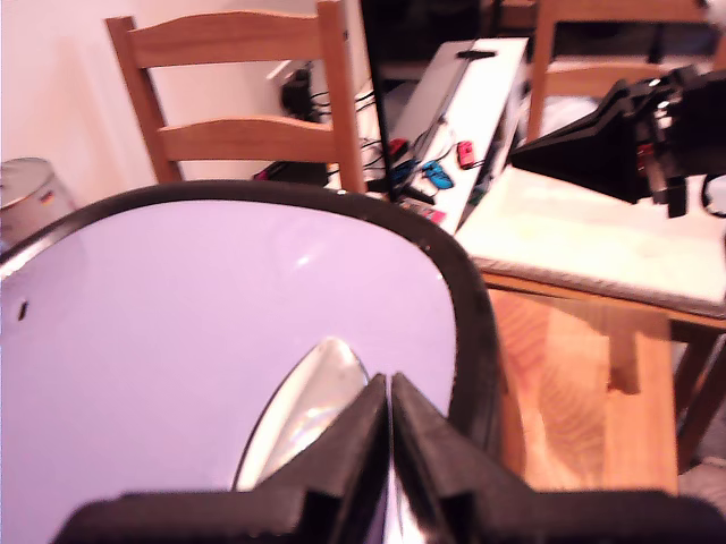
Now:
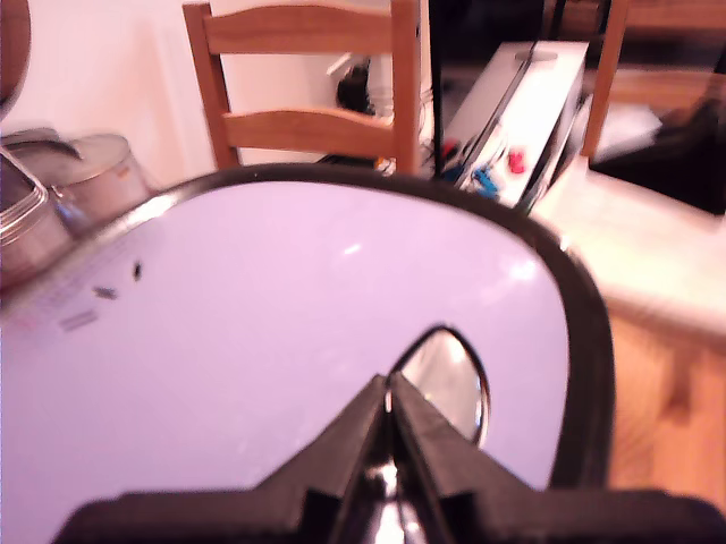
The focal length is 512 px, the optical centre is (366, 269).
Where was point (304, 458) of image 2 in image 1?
on the gripper
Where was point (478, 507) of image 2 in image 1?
on the gripper
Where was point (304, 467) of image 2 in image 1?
on the gripper
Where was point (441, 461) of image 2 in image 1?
on the gripper
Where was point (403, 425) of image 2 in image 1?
on the gripper
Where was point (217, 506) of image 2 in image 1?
on the gripper
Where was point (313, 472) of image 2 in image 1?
on the gripper
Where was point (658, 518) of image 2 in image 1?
on the gripper
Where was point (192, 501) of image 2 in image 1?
on the gripper
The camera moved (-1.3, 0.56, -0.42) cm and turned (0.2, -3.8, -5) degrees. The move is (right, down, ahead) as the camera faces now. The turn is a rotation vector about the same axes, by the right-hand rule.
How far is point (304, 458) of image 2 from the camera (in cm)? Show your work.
Match in image 1: it moves with the camera, so can't triangulate
Estimated depth ≈ 9.0 cm
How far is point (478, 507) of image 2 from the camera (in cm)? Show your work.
Match in image 1: it moves with the camera, so can't triangulate
Estimated depth ≈ 5.6 cm
